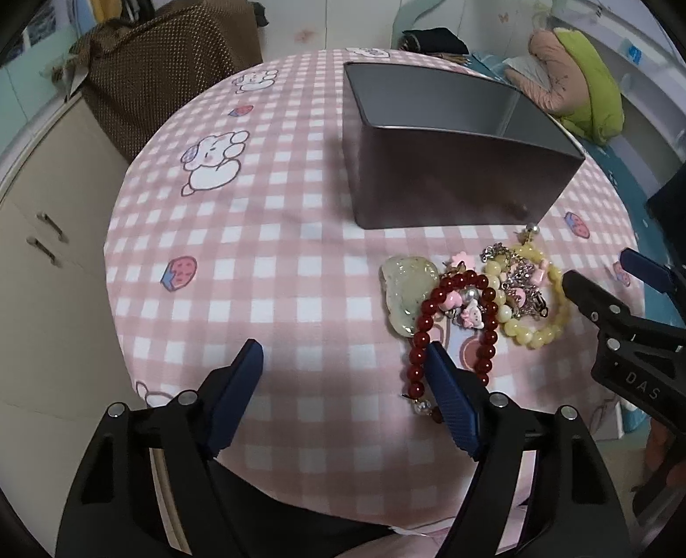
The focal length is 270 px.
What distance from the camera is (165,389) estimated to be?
0.108 metres

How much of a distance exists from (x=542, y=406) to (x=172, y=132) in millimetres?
385

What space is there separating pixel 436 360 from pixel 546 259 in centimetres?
11.1

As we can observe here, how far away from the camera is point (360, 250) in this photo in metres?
0.147

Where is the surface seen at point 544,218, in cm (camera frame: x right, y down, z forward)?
(15.7, -4.7, 16.4)

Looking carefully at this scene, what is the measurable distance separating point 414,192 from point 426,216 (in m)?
0.023

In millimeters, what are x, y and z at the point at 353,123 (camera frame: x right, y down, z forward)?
(5, -79, 121)

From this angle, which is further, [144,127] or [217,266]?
[144,127]

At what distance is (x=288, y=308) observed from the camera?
0.429ft

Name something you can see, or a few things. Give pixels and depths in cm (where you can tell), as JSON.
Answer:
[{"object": "pale green pendant", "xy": [407, 291], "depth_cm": 13.3}, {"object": "silver chain", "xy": [523, 277]}, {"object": "round tabletop", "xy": [264, 273], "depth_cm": 14.0}, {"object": "grey box", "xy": [452, 168], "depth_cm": 11.4}, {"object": "red bead bracelet", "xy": [430, 317]}]

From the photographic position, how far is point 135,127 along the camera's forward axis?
22.33 inches

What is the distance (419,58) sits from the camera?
0.319 meters

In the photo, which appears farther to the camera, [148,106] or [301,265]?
[148,106]

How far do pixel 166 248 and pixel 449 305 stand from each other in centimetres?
17.1

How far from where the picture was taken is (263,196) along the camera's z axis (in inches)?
6.50

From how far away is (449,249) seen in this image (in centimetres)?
14.8

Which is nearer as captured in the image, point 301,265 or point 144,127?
point 301,265

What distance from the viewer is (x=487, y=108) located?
16.4cm
